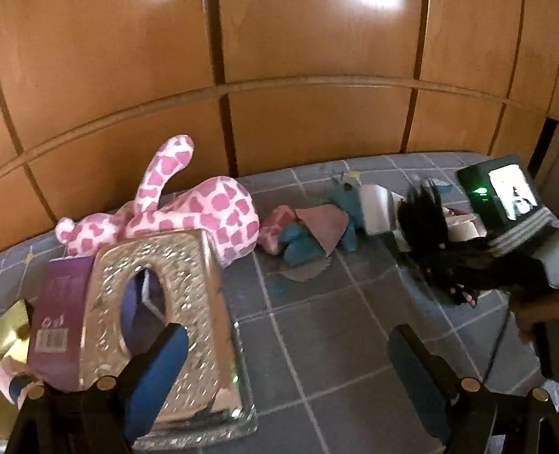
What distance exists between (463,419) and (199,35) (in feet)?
1.519

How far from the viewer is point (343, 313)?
281 millimetres

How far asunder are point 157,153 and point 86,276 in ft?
0.481

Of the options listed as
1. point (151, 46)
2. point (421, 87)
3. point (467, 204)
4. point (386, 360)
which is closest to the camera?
point (386, 360)

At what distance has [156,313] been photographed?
17.1 cm

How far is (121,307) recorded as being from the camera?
0.552ft

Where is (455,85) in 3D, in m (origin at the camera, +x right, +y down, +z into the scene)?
(0.400, -0.339, 0.481)

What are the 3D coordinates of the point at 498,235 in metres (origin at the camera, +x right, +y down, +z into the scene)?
(0.166, 0.003, 0.161)

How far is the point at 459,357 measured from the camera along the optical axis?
0.226 metres

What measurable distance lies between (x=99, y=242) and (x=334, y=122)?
43.4 cm

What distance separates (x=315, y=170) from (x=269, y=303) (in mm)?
278

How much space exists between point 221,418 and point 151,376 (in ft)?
0.260

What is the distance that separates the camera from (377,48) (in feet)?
1.323

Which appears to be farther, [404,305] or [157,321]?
[404,305]

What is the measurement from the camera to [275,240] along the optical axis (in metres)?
0.325

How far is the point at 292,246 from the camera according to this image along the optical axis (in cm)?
31.8

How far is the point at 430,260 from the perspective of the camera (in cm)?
26.8

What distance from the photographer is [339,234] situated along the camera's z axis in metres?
0.340

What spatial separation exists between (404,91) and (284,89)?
255 millimetres

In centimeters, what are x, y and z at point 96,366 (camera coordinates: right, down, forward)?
(-12.1, 8.7, 13.3)

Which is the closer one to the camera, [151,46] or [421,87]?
[151,46]

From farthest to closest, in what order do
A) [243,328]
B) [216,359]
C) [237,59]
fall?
1. [237,59]
2. [243,328]
3. [216,359]

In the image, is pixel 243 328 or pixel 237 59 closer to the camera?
pixel 243 328
